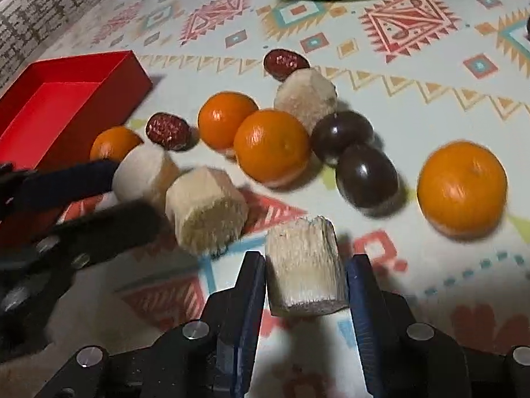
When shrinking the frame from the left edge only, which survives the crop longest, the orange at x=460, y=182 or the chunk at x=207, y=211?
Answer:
the orange
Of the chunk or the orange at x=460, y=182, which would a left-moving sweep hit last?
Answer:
the chunk
